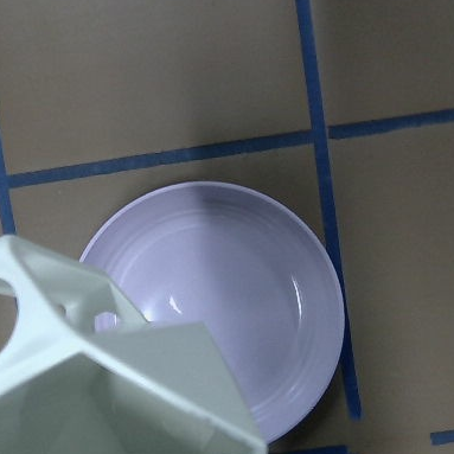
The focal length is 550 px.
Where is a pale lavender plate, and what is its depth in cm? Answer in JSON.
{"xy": [215, 254], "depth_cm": 41.1}
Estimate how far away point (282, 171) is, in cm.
40.7
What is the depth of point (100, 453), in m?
0.20
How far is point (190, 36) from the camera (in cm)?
40.0
